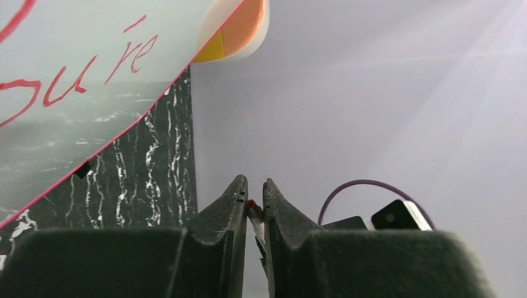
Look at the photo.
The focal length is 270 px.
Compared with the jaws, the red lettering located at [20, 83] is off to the left.
